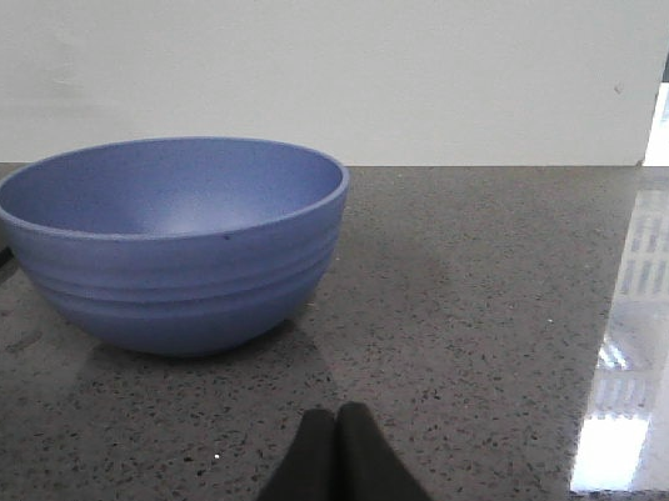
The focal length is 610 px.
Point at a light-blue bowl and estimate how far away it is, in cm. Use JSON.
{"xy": [179, 246], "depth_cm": 20.1}
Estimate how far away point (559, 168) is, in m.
0.551
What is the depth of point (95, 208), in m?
0.303
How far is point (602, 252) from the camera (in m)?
0.385
